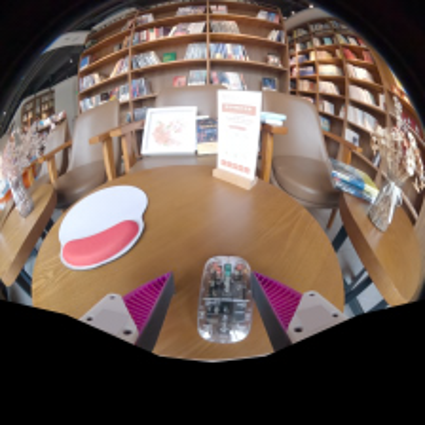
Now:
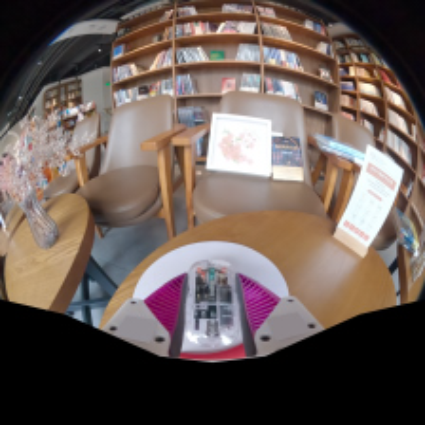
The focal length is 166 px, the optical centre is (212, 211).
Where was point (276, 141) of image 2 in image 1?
[200, 123]
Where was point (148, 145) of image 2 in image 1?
[94, 139]
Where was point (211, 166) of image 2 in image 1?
[145, 151]
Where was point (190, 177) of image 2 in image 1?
[127, 162]
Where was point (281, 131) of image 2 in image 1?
[208, 114]
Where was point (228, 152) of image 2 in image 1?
[160, 138]
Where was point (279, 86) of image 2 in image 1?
[224, 77]
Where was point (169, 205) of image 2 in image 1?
hidden
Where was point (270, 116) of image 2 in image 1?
[196, 103]
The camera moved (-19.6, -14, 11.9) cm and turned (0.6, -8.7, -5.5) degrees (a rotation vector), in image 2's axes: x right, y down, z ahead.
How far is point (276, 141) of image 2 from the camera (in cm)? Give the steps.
Same point in image 1: (200, 123)
Lens distortion: too large to triangulate
Depth ≈ 70.1 cm
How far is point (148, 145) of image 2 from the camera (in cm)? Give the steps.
Same point in image 1: (94, 139)
Lens distortion: too large to triangulate
Depth ≈ 50.8 cm
